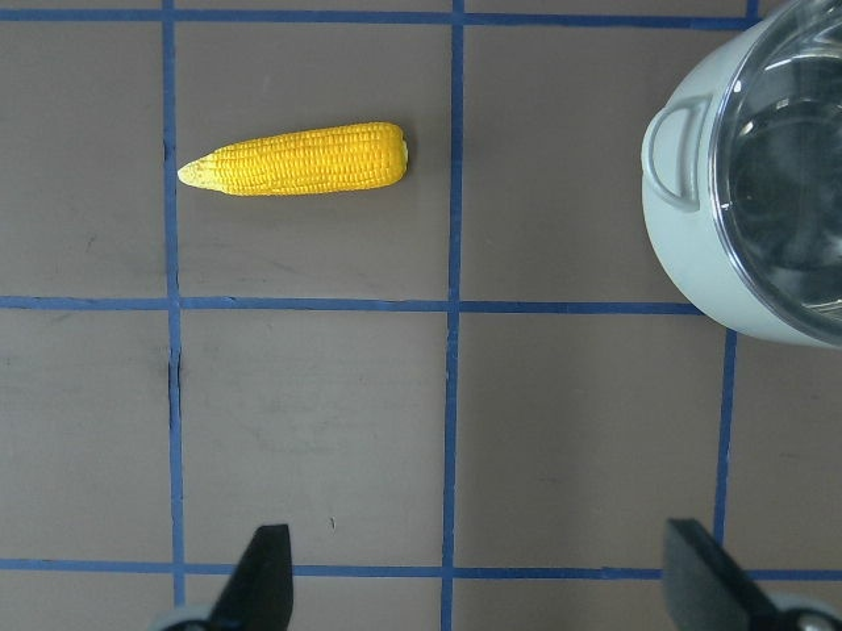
left-right and up-down from the gripper axis to the lid: Right: 258 millimetres, then up: 142 millimetres
fingertips to the lid along approach axis: 321 millimetres
